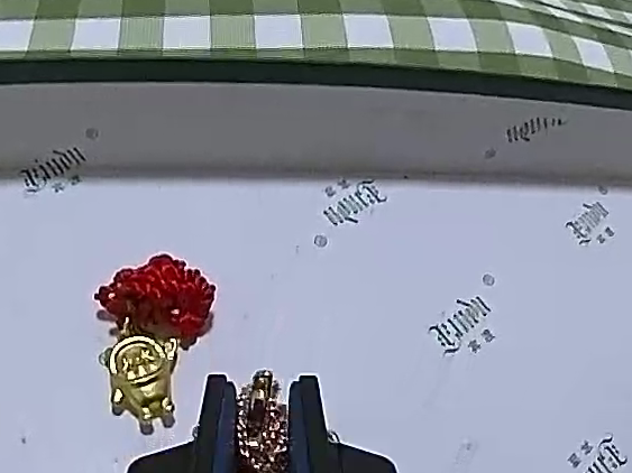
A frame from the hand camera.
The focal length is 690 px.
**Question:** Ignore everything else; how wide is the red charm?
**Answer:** 2.2 cm

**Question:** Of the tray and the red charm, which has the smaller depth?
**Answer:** the red charm

